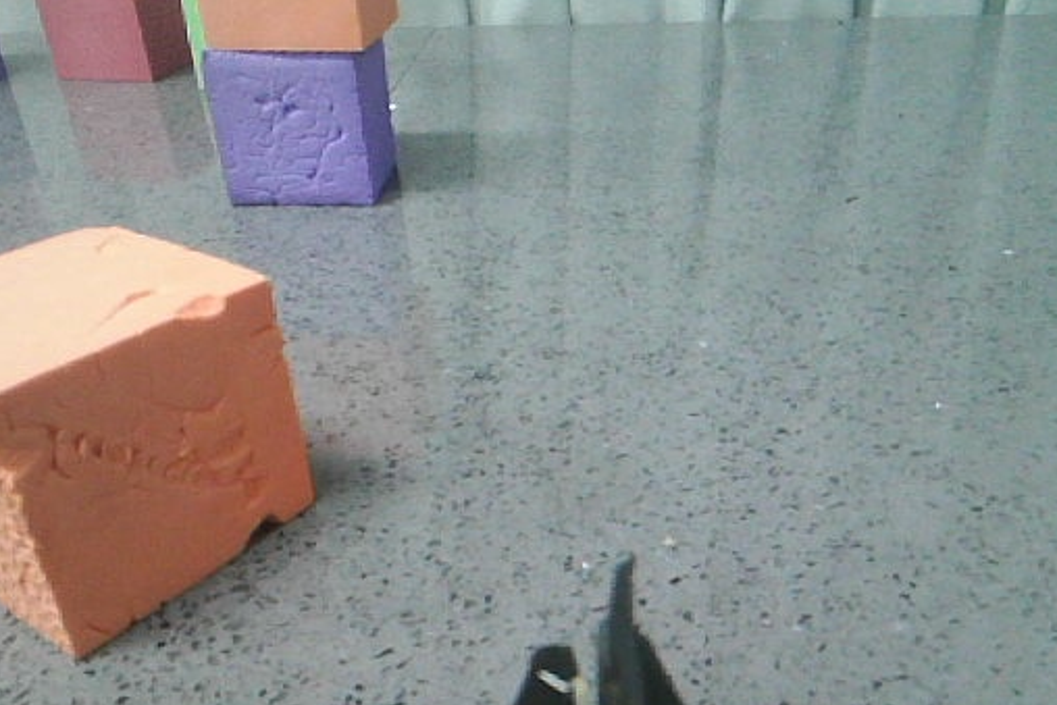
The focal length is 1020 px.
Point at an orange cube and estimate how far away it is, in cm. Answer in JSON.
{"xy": [105, 425], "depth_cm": 19.4}
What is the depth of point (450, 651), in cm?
20.5
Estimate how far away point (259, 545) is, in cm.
23.4
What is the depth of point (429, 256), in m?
0.373
